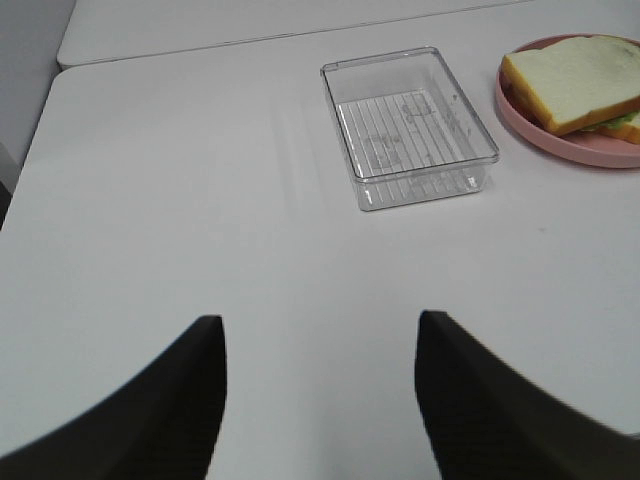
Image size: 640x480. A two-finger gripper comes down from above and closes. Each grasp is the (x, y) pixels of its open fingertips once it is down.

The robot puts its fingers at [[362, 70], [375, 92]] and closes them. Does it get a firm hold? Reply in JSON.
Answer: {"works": true}

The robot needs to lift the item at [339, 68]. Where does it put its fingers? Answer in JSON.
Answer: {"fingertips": [[330, 147], [353, 143]]}

